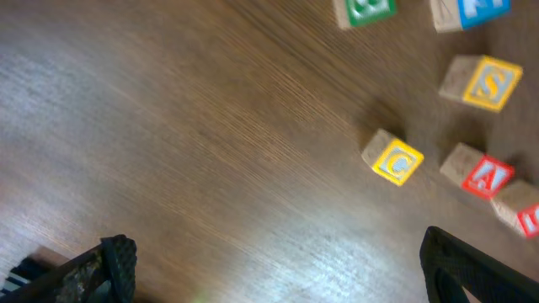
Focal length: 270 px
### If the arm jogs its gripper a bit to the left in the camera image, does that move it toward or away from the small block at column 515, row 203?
away from

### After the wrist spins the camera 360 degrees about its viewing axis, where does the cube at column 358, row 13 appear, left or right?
right

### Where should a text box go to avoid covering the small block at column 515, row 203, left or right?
left

